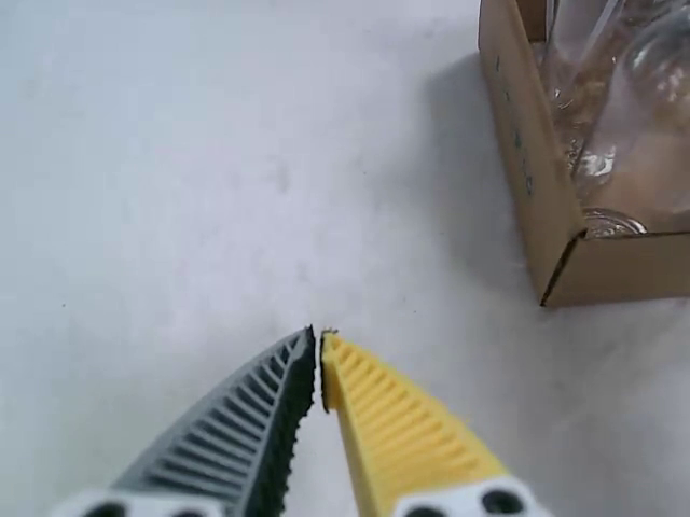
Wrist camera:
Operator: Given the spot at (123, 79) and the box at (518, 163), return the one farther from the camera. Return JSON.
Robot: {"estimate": "spot at (123, 79)"}
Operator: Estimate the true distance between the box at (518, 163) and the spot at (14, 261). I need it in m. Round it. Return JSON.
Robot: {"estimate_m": 0.26}
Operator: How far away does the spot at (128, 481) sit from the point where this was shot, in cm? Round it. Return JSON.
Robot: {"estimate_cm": 8}
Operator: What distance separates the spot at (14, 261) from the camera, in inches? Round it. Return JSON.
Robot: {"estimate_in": 10}
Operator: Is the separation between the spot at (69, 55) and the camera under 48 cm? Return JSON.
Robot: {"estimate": true}
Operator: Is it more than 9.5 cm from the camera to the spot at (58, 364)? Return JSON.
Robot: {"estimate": true}
